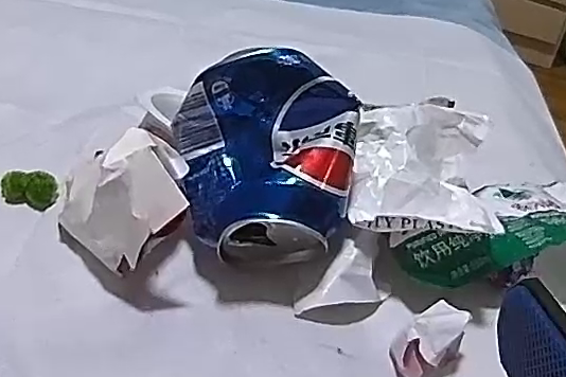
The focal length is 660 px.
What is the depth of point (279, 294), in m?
0.323
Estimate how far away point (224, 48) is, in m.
0.611
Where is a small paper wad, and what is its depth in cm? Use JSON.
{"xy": [121, 198], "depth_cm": 31.2}
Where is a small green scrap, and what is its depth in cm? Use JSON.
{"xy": [21, 189], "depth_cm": 36.6}
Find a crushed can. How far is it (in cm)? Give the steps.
Pixel: (263, 131)
Edges: (266, 48), (266, 264)
Size in the image = 264 - 48 = 216 px
Physical size: about 11.2 cm
Depth = focal length * physical size / size in the image = 660 * 11.2 / 216 = 34.2 cm
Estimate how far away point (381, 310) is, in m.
0.320
